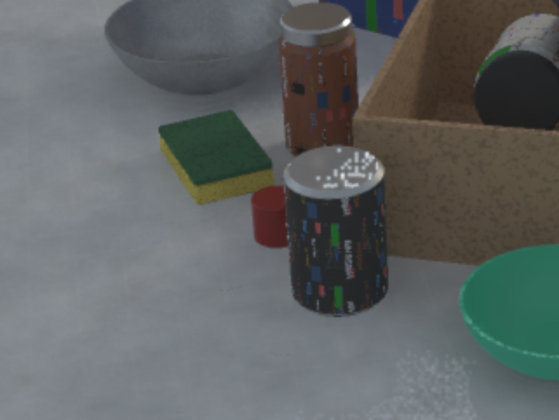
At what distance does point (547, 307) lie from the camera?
4.482 feet

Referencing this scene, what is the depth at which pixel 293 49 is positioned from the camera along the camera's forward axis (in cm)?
153.7

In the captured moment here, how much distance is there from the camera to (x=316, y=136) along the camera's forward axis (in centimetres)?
156.9

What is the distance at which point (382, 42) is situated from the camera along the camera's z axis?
1.784 metres

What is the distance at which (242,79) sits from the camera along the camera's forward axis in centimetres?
168.9

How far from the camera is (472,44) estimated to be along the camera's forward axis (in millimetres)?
1625

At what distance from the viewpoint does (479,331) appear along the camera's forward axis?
1281 millimetres
